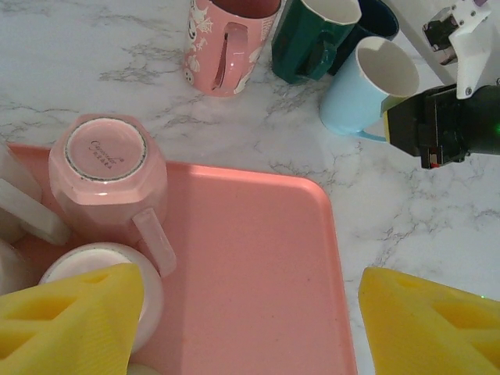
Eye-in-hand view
From the camera's viewpoint, on which side of the pink mug at (x=226, y=39) is the blue mug at (x=367, y=86) located: left or right?
Options: right | left
-> right
If you cropped inward from the right edge of this photo, which would be cut off first, the blue mug at (x=367, y=86) or the upside-down mug at (x=105, y=168)?
Options: the blue mug | the upside-down mug
-> the blue mug
Someone who gets it right says the upside-down mug at (x=105, y=168) is on which side of the gripper in the camera view, right or left?
Options: left | right
-> left
